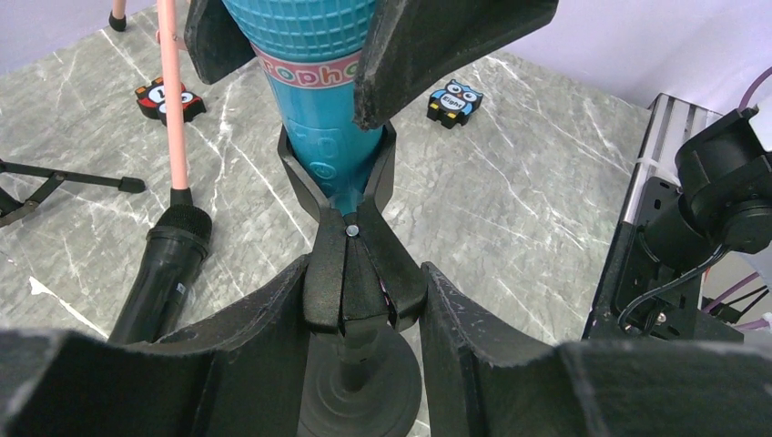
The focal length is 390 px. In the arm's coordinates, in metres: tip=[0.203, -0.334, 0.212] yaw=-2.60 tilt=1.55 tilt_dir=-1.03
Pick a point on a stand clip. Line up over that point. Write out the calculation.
Stand clip: pixel (350, 273)
Spot straight below the gripper: (368, 266)
Offset right in the image ~ -0.007 m
Offset up in the image ~ -0.015 m
Image right, in the arm's axes = (cos(yaw), sin(yaw)) = (cos(-2.60), sin(-2.60)) = (-0.857, -0.516)
Image up, in the arm's axes = (-sin(yaw), cos(yaw)) = (0.516, -0.857)
Move = offset right * image right + offset up * image up = -0.007 * (-0.857, -0.516) + (-0.015) * (0.516, -0.857) = (-0.002, 0.016) m
Target = tip + move = (0.203, -0.334) + (-0.002, 0.016) = (0.201, -0.318) m
Length of the move = sqrt((-0.002)**2 + 0.016**2) = 0.016 m
Lined up before moving (within 0.02 m)? 0.016 < 0.02, so yes
